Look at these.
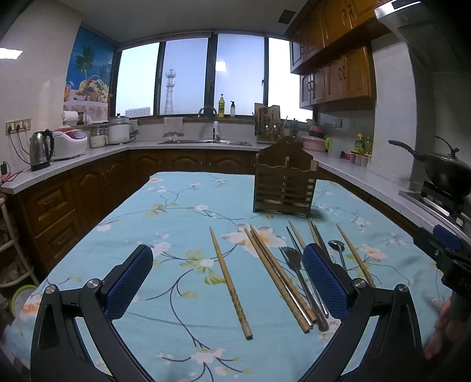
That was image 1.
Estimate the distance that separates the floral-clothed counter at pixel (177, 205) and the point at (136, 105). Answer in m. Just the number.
2.12

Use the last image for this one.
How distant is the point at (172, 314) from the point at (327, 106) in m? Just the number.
1.83

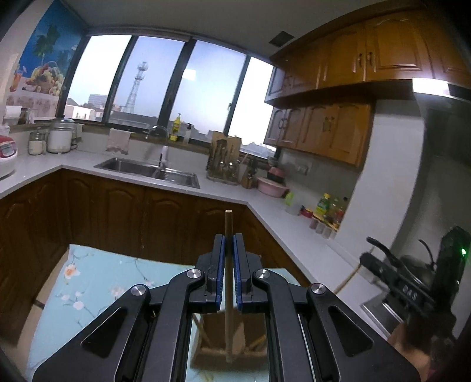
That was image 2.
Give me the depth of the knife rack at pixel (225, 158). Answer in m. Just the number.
1.54

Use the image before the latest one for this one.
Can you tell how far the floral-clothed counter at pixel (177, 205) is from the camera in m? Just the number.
0.44

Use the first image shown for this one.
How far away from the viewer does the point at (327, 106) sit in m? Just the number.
1.36

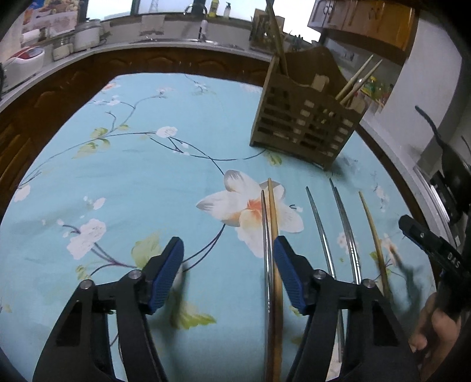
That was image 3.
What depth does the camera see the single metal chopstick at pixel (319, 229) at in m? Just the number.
0.19

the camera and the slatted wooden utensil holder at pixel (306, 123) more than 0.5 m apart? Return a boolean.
false

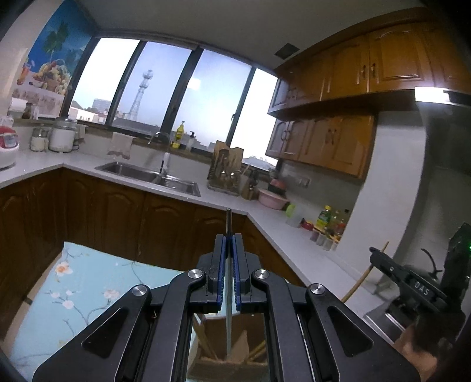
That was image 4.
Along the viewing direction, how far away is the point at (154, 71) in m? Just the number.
1.49

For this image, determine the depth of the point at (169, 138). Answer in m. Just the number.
1.55

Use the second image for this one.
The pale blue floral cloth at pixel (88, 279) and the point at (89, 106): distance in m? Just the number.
1.89

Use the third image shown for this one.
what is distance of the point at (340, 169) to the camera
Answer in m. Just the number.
0.29

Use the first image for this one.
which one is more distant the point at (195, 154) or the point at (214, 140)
point at (214, 140)

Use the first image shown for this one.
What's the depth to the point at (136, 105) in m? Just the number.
1.90

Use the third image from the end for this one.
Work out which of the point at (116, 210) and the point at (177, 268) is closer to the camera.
point at (177, 268)

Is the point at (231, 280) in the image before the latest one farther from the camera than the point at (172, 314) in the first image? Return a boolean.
false

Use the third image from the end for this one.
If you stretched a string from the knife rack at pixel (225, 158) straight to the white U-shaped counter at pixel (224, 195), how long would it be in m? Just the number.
0.41

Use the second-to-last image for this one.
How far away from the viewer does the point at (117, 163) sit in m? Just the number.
0.19

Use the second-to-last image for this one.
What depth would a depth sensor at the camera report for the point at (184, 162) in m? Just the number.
0.21

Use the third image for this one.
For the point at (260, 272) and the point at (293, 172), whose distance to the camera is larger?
point at (293, 172)

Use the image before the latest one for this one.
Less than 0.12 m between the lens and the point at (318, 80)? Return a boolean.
false

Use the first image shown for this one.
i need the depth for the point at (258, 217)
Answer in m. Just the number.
0.40

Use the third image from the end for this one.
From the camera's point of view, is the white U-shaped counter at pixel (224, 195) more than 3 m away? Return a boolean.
false

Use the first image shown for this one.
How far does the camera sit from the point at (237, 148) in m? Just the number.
1.38

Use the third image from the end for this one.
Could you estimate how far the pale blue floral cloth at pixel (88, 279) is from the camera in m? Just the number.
0.34

